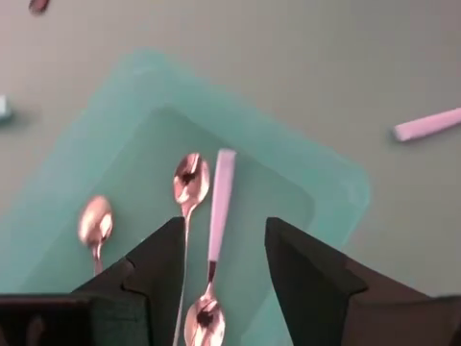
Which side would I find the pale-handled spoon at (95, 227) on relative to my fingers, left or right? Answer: Left.
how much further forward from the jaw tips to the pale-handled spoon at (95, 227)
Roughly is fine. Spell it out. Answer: Twelve centimetres.
